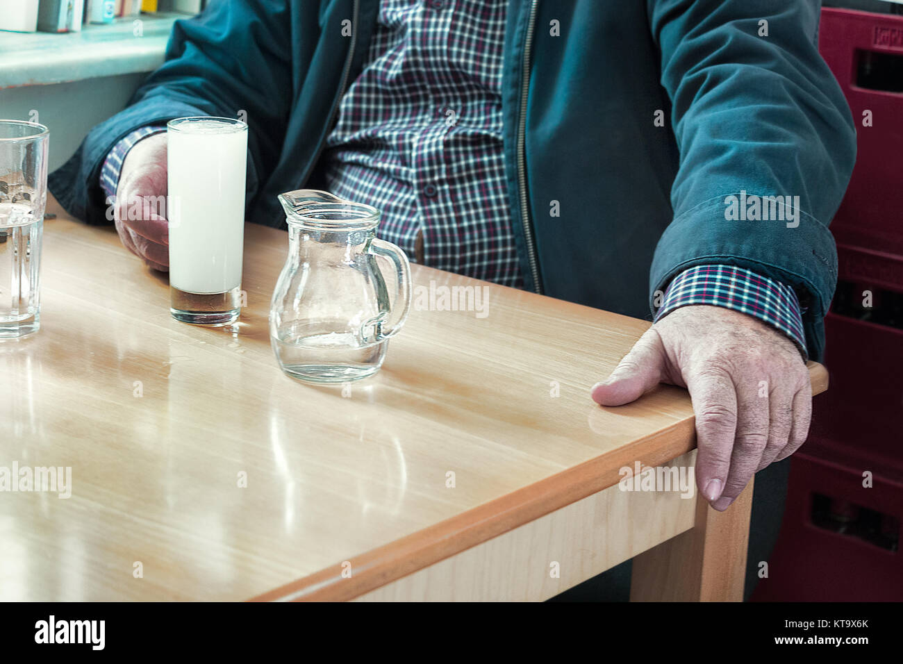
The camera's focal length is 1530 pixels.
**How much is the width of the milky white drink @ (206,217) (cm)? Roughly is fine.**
Roughly 6 centimeters.

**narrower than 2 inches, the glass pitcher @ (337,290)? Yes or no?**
no

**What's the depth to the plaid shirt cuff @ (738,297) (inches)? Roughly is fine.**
About 42 inches from the camera.

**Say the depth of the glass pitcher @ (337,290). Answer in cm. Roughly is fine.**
The depth is 102 centimeters.

